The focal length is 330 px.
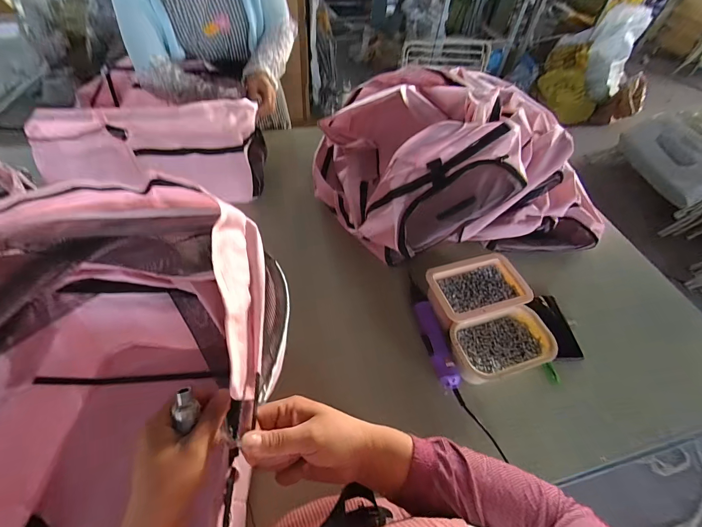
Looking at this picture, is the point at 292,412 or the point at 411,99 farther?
the point at 411,99

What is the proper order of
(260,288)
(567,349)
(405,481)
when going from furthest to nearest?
(567,349) → (260,288) → (405,481)

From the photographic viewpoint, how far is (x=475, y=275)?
2.496ft

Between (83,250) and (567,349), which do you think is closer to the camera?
(83,250)

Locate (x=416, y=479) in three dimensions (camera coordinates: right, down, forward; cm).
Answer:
(6.3, 20.5, 31.1)

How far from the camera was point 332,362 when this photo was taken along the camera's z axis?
768 mm

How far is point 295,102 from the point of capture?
2.64 meters

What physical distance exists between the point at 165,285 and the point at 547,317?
827mm

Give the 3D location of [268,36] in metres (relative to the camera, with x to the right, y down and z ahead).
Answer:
(-0.241, -0.663, 0.963)

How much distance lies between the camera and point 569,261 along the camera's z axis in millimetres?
1061

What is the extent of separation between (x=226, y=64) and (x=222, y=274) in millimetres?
945

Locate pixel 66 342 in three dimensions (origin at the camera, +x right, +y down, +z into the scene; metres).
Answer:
(-0.464, 0.130, 0.536)

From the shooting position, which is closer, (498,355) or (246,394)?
(246,394)

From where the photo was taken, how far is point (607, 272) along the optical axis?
984mm

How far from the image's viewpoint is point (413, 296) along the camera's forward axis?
0.77 meters

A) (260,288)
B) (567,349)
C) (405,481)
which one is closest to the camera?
(405,481)

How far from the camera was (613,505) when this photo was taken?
1.20m

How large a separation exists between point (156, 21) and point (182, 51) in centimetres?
8.0

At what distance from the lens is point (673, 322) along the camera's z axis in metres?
0.86

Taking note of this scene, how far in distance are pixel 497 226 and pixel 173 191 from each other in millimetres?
757

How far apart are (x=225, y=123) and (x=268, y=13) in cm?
41.6

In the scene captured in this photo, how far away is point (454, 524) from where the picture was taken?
27.0 cm

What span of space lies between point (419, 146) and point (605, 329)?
0.88m
